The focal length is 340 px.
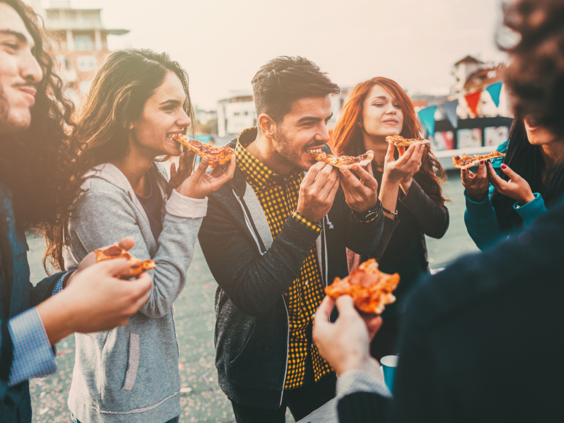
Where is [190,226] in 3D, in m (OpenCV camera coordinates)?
(-0.45, 0.07, 1.68)

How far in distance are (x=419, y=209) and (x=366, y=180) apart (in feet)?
2.49

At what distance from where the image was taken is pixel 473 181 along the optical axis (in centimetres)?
237

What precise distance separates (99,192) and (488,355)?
1580mm

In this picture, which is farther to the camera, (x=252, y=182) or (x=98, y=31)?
(x=98, y=31)

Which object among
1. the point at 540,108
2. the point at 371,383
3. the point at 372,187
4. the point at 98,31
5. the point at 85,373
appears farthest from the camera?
the point at 98,31

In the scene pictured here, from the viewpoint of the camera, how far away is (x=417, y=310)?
0.66 meters

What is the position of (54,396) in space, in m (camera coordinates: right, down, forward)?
(-2.27, 1.85, 3.38)

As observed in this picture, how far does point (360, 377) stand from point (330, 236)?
1.34m

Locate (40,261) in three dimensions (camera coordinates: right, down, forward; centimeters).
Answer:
(-492, 102, 689)

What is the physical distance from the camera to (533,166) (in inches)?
94.7

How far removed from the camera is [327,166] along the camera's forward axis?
1921mm

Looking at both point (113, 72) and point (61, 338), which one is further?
point (113, 72)

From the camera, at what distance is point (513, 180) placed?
7.17 ft

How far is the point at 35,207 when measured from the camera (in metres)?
1.48

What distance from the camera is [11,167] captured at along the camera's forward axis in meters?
1.39

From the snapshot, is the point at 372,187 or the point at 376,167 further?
the point at 376,167

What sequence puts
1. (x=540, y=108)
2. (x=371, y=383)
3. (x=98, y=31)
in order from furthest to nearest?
(x=98, y=31) > (x=371, y=383) > (x=540, y=108)

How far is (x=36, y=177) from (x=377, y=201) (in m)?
1.81

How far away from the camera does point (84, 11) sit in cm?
5595

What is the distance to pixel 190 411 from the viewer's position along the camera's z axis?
3.27m

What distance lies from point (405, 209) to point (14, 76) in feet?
8.15

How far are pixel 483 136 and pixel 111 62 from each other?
15.8 meters
